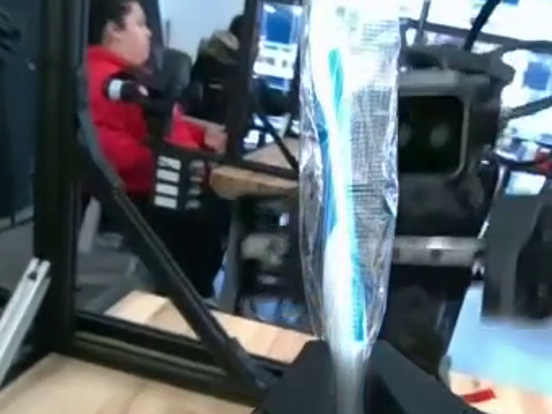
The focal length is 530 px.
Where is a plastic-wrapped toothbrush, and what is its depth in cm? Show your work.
Location: (349, 41)
Edge pixels: (306, 283), (386, 285)
Size in the image = sqrt((386 - 306)^2 + (285 - 283)^2) = 80 px
Real size ≈ 1.7 cm
Distance = focal length * real size / size in the image = 530 * 1.7 / 80 = 11.3 cm
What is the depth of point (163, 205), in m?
1.697
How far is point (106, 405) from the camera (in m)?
0.512
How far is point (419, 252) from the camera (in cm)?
26.6
